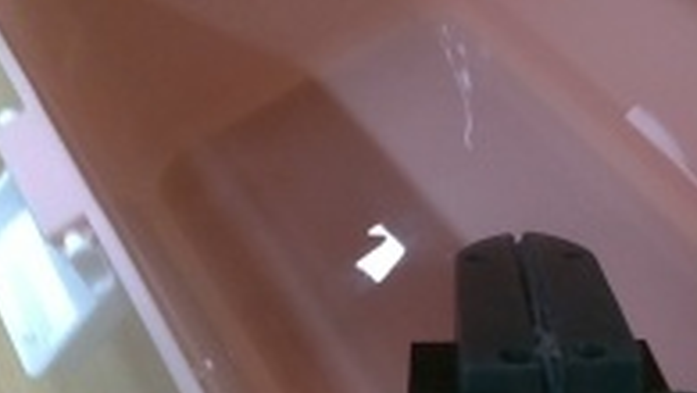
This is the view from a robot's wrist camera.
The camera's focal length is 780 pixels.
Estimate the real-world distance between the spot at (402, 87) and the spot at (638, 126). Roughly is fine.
The real-world distance between the spot at (402, 87) and the spot at (638, 126) is approximately 0.09 m.
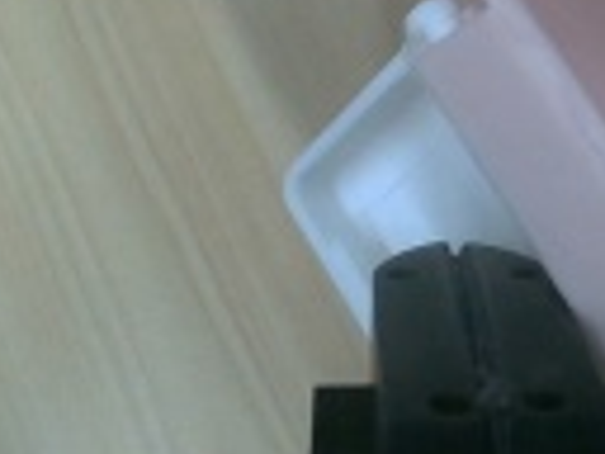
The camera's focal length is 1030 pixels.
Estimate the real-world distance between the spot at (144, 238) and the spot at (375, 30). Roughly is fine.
The real-world distance between the spot at (144, 238) and the spot at (375, 30) is approximately 0.07 m.
